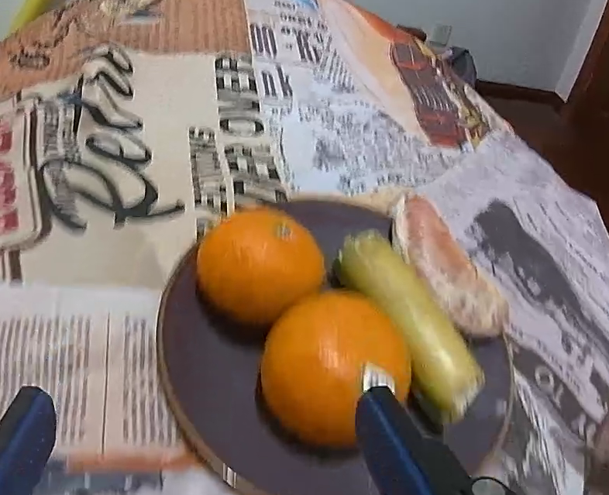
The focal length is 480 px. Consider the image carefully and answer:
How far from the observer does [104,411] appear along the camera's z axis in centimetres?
19.0

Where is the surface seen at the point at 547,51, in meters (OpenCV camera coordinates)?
(1.210, -0.927, 1.945)

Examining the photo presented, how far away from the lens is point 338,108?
18.64 inches

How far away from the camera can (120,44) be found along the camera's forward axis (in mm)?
447

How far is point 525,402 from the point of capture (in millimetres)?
246

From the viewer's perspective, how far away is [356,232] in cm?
29.1

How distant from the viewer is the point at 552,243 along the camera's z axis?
37.0cm

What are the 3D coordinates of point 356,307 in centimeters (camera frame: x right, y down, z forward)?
(2.3, 2.5, 20.3)

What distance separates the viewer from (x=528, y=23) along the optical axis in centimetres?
179.1

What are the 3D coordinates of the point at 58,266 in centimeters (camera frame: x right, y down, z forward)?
(-13.2, 0.9, 23.3)

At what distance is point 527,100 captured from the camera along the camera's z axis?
2.133m

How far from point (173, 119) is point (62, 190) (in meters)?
0.153

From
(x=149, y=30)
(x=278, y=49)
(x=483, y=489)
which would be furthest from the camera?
(x=278, y=49)

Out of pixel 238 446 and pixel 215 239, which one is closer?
pixel 238 446

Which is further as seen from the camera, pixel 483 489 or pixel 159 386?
pixel 159 386

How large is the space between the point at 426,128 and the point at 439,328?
0.280 m

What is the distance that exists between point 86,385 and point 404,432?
159 mm

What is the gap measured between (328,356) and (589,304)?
0.913 feet

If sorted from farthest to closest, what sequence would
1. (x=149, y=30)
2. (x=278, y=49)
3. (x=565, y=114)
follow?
(x=565, y=114) > (x=278, y=49) > (x=149, y=30)

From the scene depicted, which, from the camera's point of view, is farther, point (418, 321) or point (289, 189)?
point (289, 189)

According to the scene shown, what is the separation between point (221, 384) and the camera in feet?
0.698

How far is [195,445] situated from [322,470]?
0.060 m

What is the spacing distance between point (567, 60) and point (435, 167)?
87.21 inches
